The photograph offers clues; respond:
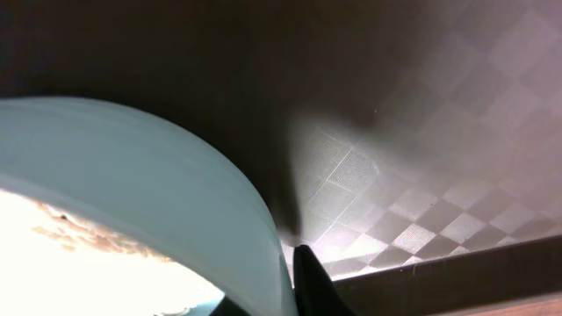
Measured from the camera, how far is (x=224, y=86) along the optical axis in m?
0.071

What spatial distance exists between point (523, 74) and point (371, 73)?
40 millimetres

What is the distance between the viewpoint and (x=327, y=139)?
0.262 feet

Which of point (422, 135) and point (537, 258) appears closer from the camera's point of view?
point (422, 135)

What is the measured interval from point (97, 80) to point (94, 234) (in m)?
0.044

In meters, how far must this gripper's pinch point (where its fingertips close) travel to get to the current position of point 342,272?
0.030

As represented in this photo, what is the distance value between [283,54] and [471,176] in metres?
0.070

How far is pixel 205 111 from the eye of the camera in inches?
2.91

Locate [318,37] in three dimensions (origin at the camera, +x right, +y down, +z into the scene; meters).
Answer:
(0.008, -0.028, 0.066)

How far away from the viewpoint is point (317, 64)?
6.9cm

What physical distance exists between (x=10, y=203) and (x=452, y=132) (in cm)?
12.2

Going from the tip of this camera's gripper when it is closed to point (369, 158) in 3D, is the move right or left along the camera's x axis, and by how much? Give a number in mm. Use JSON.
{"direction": "right", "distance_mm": 26}

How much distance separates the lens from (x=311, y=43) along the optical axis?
6.6 cm

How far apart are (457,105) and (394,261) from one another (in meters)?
0.062

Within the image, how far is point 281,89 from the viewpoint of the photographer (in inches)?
2.83

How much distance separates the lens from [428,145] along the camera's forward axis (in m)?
0.082

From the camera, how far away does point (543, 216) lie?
0.327ft

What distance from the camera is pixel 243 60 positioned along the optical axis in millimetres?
68

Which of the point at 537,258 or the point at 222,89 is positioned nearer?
the point at 222,89

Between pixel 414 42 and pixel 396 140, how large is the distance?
2.6 centimetres

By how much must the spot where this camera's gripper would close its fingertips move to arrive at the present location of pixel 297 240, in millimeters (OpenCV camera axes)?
(6, -5, 5)

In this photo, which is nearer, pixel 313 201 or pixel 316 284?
pixel 316 284

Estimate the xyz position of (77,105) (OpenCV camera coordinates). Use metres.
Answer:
(-0.043, -0.011, 0.060)

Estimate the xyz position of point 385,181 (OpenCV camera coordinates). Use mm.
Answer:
(32, 7, 88)
